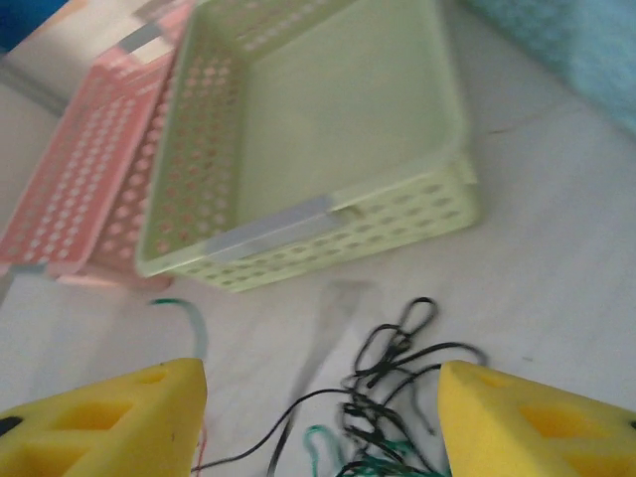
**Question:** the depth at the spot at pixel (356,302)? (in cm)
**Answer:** Its depth is about 24.3 centimeters.

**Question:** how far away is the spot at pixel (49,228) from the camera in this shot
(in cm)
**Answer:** It's about 44.4 centimeters away.

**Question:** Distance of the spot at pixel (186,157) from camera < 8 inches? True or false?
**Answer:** false

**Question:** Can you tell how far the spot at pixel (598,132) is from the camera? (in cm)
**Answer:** Around 20.4 centimeters.

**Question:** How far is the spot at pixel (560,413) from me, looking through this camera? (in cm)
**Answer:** Looks like 7.0 centimeters.

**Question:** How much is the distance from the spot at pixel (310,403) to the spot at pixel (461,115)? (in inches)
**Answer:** They're about 7.0 inches apart.

